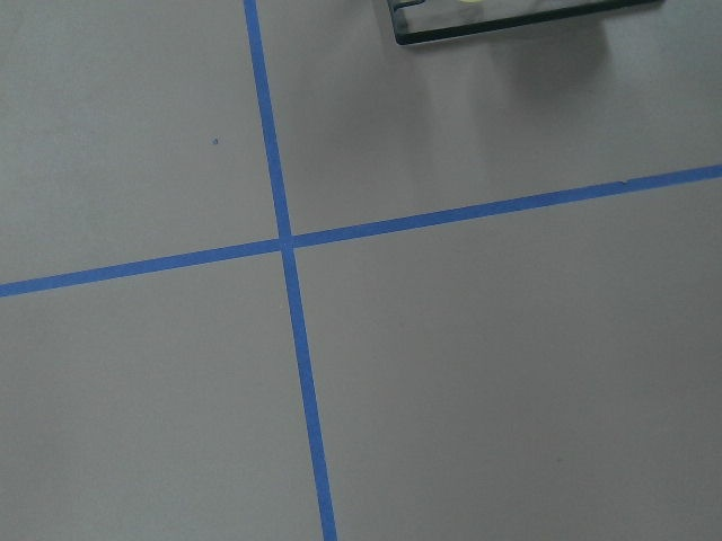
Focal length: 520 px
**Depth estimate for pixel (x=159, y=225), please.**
41.9cm.

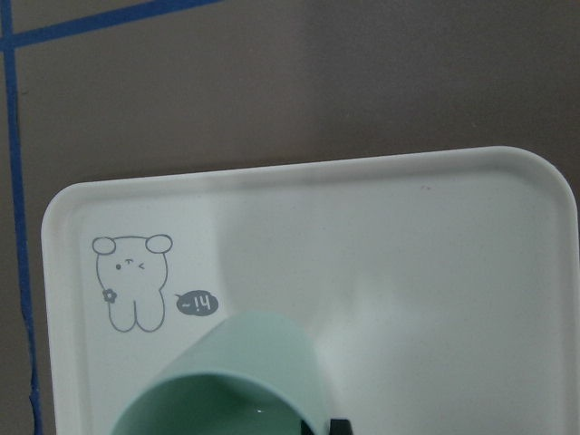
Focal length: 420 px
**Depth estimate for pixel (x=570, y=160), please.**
20.6cm.

